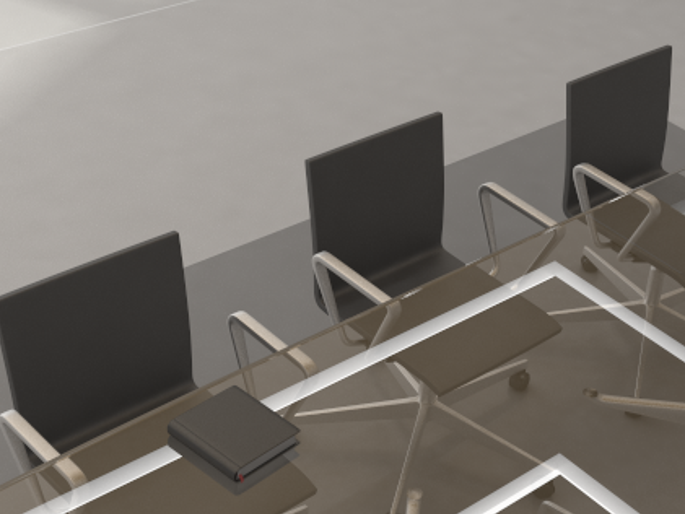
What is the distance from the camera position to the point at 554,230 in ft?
10.9

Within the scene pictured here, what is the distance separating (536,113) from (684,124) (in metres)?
0.56

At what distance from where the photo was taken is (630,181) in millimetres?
4092

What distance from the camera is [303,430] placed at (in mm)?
2728

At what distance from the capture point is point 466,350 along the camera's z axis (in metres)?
2.95

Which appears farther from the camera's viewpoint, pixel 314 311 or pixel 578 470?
pixel 314 311

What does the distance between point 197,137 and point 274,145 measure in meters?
0.26

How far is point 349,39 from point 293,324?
1855 millimetres

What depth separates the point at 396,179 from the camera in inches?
141

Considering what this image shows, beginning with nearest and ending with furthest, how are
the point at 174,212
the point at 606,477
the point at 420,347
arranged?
the point at 606,477 → the point at 420,347 → the point at 174,212

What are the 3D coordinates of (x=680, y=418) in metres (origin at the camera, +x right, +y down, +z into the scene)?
(0.67, 0.32, 2.79)

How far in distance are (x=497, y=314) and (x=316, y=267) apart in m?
0.51

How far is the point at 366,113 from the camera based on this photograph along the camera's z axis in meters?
5.23

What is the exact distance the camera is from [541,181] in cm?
490

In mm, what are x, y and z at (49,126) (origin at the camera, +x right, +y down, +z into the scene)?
(-975, -438, 5036)

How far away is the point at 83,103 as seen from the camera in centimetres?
517

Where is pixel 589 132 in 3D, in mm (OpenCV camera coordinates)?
(671, -339, 3885)

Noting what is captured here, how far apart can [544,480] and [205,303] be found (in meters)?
1.80

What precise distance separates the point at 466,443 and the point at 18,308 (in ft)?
3.02

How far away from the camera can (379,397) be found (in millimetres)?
2814

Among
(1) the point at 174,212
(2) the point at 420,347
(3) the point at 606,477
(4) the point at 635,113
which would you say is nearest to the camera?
(3) the point at 606,477

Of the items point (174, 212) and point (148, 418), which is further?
point (174, 212)
